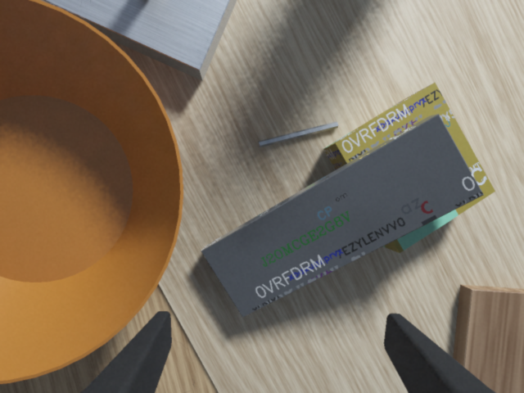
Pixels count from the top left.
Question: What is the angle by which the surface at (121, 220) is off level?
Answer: 1°

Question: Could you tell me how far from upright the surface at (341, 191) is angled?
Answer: 75°

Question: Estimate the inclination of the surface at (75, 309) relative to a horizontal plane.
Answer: 48°

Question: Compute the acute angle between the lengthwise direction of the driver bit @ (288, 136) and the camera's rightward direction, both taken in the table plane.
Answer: 15°

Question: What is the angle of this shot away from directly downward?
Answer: 5°

